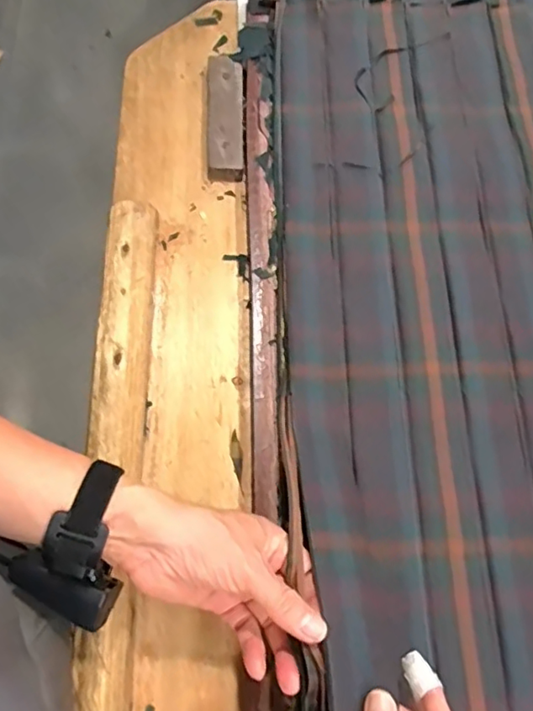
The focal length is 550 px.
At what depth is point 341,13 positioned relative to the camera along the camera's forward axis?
0.620 m

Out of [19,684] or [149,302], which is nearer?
[19,684]

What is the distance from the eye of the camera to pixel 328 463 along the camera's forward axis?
0.439 m

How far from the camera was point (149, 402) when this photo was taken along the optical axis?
0.493 metres

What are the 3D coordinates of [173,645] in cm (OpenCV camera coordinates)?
(-7.2, 22.5, 43.1)

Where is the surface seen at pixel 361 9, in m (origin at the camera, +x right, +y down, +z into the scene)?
(0.107, -0.387, 0.621)

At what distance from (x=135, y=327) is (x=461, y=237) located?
1.033 feet

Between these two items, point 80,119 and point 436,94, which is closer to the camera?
point 436,94

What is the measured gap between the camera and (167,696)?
0.415 metres

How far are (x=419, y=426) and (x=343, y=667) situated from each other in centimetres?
19.6

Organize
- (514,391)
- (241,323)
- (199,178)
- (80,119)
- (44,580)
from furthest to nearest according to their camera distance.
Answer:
(80,119) → (199,178) → (241,323) → (514,391) → (44,580)

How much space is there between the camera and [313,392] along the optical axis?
1.530 ft

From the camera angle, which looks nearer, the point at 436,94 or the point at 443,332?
the point at 443,332

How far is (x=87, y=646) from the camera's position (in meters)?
0.402

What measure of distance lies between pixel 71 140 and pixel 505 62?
1.321 metres

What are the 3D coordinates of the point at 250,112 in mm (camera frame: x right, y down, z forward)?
(-17, -257, 585)

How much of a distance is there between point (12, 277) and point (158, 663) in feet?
4.384

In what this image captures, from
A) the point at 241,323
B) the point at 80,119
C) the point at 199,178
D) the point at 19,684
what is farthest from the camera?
the point at 80,119

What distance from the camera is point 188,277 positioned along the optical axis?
54.0 centimetres

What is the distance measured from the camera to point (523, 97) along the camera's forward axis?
596 mm

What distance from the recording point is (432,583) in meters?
0.421

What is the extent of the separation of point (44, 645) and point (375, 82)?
0.592 m

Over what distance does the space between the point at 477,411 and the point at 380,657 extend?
0.213 m
